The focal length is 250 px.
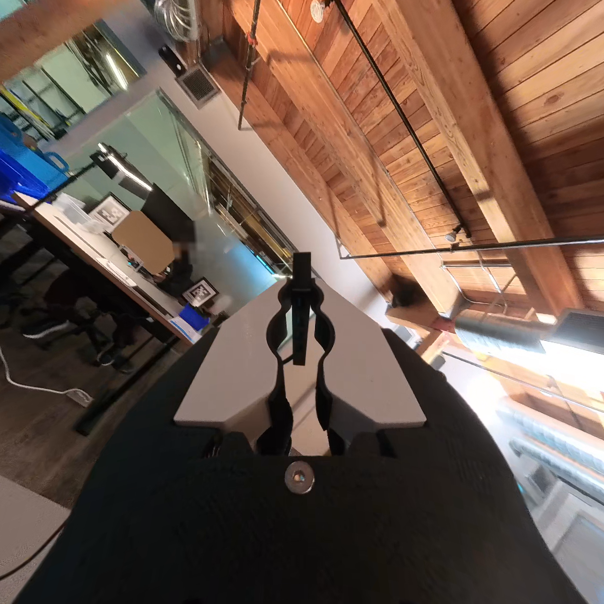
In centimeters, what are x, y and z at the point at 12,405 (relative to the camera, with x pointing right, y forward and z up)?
(-160.9, 140.6, -57.2)

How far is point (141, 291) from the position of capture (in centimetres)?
163.1

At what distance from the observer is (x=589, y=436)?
306.6 centimetres

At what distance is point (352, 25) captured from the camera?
2.015 m

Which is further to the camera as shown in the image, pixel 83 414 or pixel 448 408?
pixel 83 414

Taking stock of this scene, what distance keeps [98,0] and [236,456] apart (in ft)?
11.310

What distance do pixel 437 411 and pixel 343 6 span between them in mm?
3030

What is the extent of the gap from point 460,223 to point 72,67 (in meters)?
5.051

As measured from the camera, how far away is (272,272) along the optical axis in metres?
4.057

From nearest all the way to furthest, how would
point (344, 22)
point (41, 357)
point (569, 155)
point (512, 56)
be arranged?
point (512, 56) < point (569, 155) < point (41, 357) < point (344, 22)

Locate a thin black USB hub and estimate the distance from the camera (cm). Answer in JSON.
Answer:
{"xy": [300, 313], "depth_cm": 14.3}

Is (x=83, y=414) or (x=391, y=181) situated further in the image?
(x=391, y=181)

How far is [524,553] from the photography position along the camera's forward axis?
1.69 inches

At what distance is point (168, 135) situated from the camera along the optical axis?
11.309ft

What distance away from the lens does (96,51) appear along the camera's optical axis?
3179 mm

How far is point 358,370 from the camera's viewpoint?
0.078 metres

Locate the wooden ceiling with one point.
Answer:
(425, 114)

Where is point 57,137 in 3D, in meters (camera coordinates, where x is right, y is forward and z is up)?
(-2.861, 2.964, 1.930)

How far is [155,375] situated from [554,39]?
4010 mm
